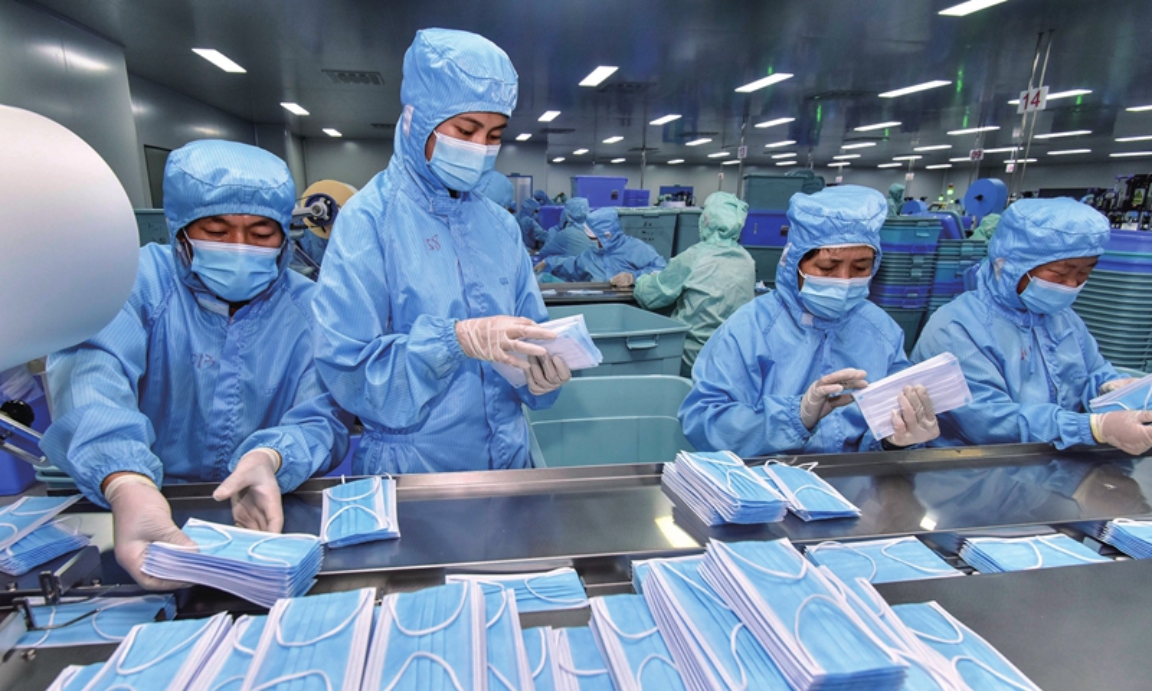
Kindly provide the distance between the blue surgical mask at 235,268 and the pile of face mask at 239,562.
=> roughly 49.2 centimeters
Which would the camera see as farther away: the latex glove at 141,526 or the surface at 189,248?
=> Farther: the surface at 189,248
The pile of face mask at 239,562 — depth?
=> Around 68.3 centimeters.
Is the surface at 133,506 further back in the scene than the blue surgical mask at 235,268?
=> nope
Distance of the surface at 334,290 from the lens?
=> 98.0 centimeters, roughly.
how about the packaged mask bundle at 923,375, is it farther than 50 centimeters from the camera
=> yep
